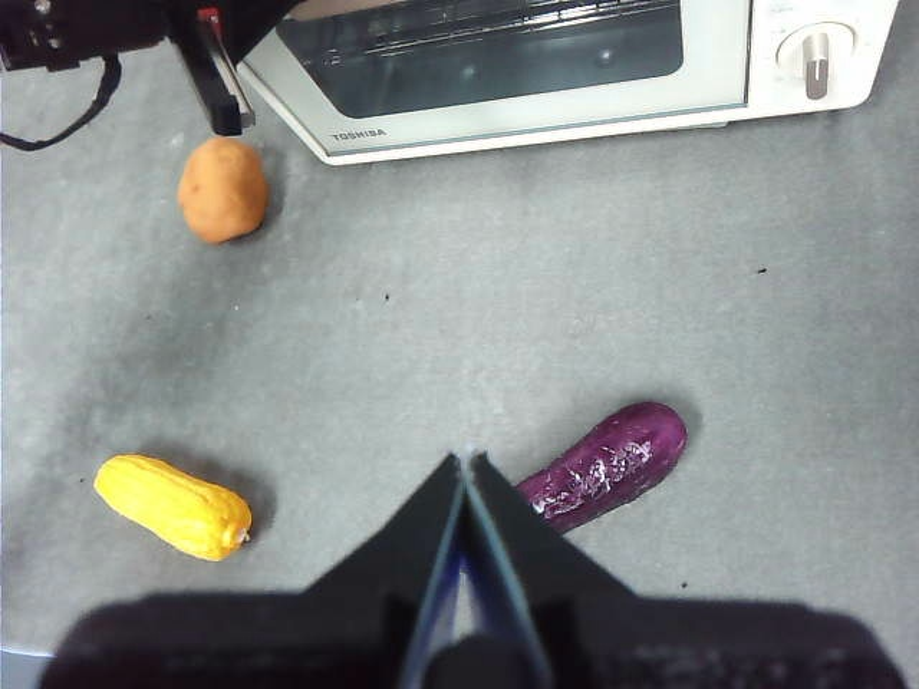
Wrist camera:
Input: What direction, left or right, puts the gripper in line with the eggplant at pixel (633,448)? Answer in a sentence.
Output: To line up with the eggplant at pixel (633,448), the gripper must shift right.
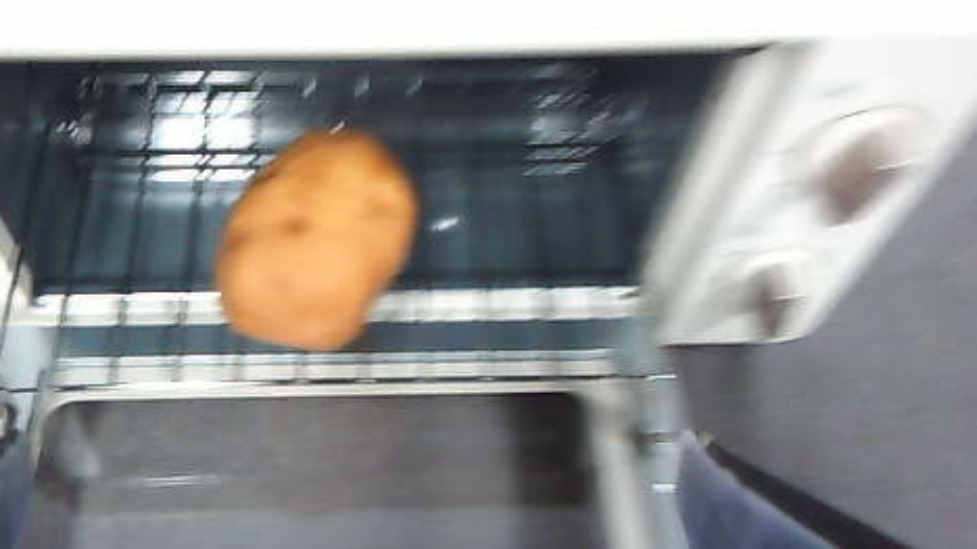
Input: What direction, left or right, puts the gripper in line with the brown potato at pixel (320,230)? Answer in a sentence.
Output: To line up with the brown potato at pixel (320,230), the gripper must shift left.
